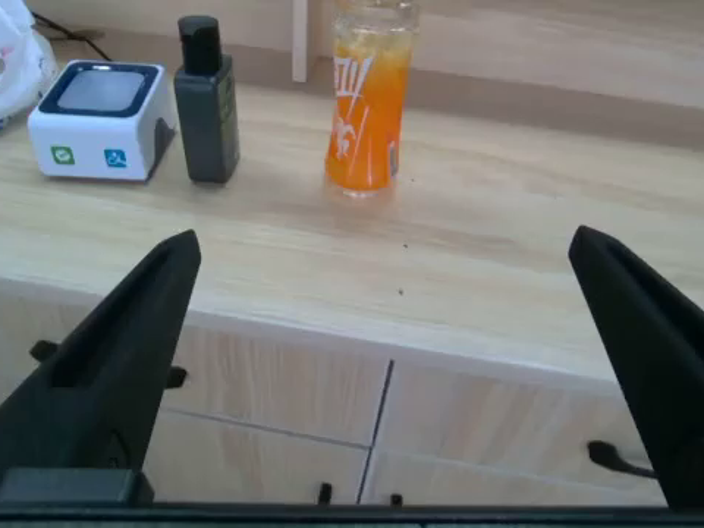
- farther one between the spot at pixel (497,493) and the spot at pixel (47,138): The spot at pixel (497,493)
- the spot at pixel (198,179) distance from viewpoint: 45.0 cm
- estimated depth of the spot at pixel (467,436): 41.0 cm
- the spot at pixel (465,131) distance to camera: 56.4 cm
